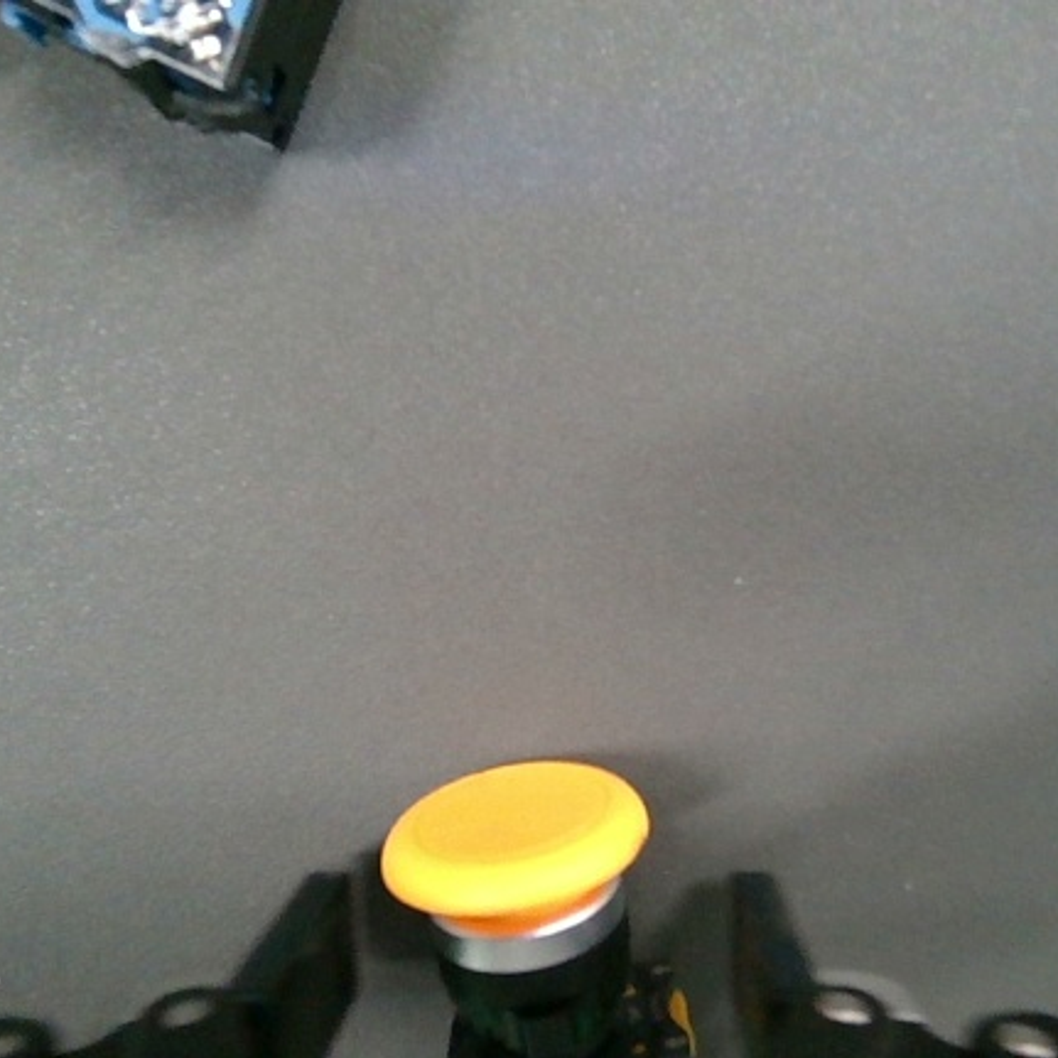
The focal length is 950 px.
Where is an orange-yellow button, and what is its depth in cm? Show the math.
Pixel: (509, 848)
Edges: (394, 892), (640, 797)
Size in pixels = sqrt((640 - 394)^2 + (892 - 797)^2) = 264 px
Real size ≈ 3.8 cm
Depth = focal length * real size / size in pixels = 950 * 3.8 / 264 = 13.7 cm
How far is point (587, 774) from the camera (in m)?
0.151
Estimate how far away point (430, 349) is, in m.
0.148
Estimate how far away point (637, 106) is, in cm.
14.4
